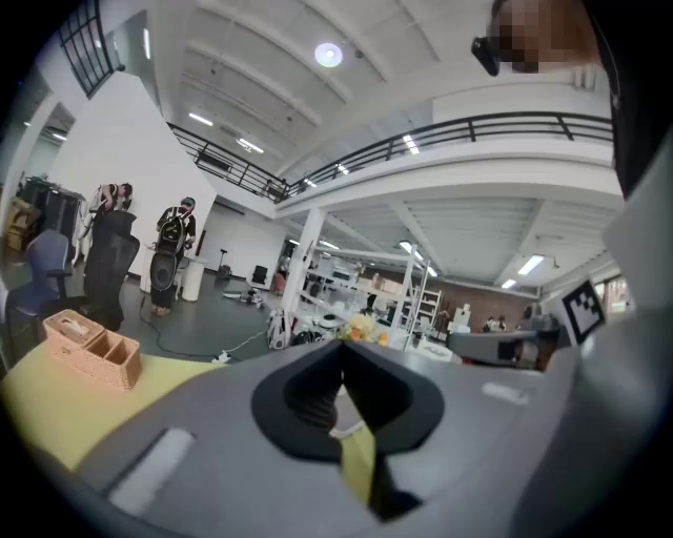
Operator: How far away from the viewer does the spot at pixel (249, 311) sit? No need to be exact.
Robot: 2.74 metres.
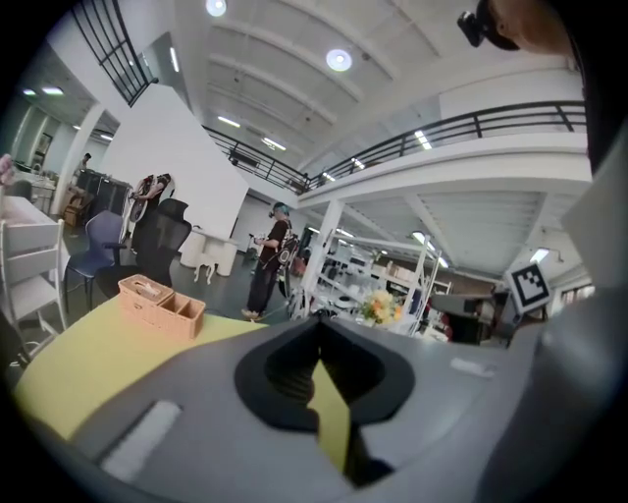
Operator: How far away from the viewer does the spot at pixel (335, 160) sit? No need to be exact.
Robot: 5.00 metres.
